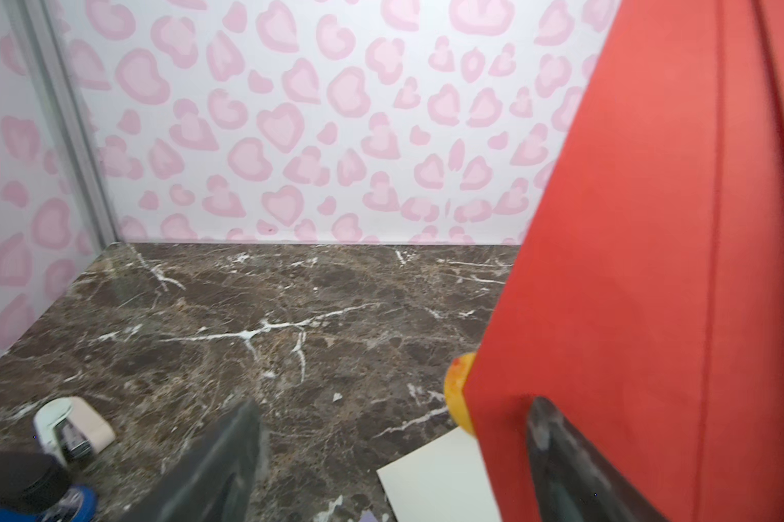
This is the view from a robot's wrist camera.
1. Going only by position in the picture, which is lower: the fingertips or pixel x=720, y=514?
pixel x=720, y=514
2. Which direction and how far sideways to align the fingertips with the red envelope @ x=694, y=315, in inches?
2.5 in to the right
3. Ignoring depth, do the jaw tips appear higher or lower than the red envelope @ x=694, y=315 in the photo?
lower
